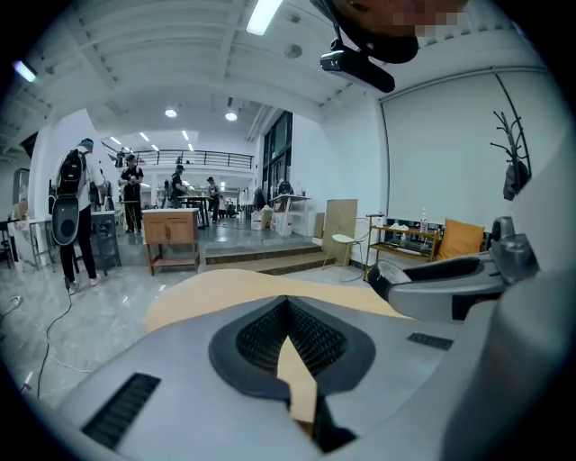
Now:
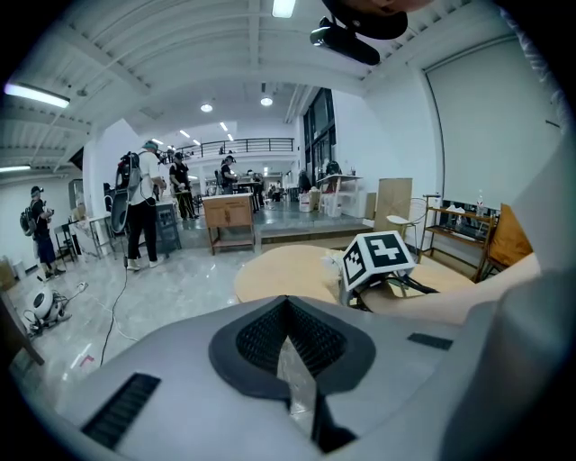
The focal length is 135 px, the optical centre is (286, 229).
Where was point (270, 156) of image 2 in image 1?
[227, 171]
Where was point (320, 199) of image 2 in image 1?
[272, 217]
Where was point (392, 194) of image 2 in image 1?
[339, 214]
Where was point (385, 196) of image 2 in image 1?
[333, 216]
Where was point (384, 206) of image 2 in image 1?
[332, 225]
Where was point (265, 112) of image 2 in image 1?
[228, 126]
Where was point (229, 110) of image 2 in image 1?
[194, 119]
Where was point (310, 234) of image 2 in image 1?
[257, 253]
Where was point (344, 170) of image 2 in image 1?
[295, 191]
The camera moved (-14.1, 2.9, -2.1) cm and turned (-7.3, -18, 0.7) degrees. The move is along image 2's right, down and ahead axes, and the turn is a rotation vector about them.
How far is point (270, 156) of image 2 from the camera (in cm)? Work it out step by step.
In image 1: (227, 171)
Lens distortion: too large to triangulate
Depth by eye ≈ 591.8 cm
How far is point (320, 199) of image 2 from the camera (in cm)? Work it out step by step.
In image 1: (272, 217)
Lens distortion: small
With the camera's turn undone = (272, 217) rotated by (7.3, 18, -0.7) degrees = (315, 199)
Parallax in x = 315 − 320 = -5 px, too small to triangulate
Depth by eye ≈ 312.7 cm
